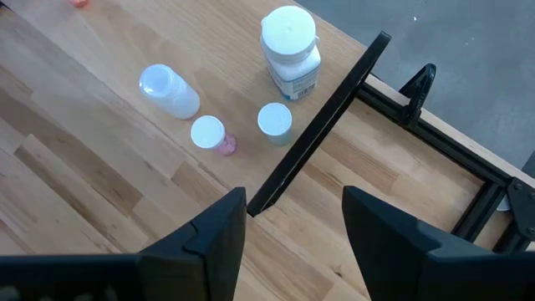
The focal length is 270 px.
Hand cam up/down from the tool axis for the wide white jar at pixel [289, 42]: up
the wide white jar at pixel [289, 42] depth along approach from fingertips (mm): 113
